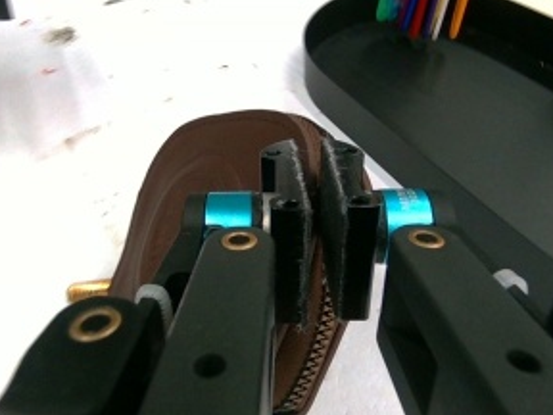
<question>I want to know how far the spot at (95, 162) is from the camera. Use meters. Digits only.</question>
<answer>0.247</answer>
<question>I want to know how far the spot at (8, 181) is from the camera. Use meters. Digits only.</question>
<answer>0.241</answer>
<question>I want to know how far the spot at (118, 43) is from the camera. Use meters. Digits only.</question>
<answer>0.334</answer>
<question>I want to know how far the spot at (534, 43) is from the camera. Use meters. Digits only.</question>
<answer>0.278</answer>
<question>I want to know how far the spot at (12, 168) is from the camera. Use meters. Digits only.</question>
<answer>0.248</answer>
<question>I want to know how far the spot at (490, 356) is from the camera. Use meters. Digits only.</question>
<answer>0.052</answer>
<question>What is the distance between the camera and the spot at (70, 198)? Use meters. Digits only.</question>
<answer>0.230</answer>
